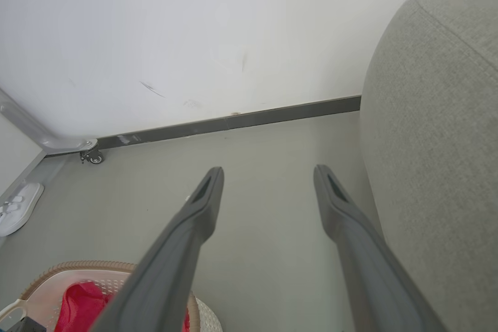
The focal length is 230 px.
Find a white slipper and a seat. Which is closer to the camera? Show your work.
White slipper: at (19, 208), depth ≈ 63.1 cm
Seat: at (459, 161), depth ≈ 13.4 cm
Depths: 13.4 < 63.1
Answer: seat
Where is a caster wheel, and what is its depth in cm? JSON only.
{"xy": [93, 156], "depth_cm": 71.0}
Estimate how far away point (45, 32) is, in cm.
49.1
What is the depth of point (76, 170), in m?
0.74
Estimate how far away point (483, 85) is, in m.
0.13
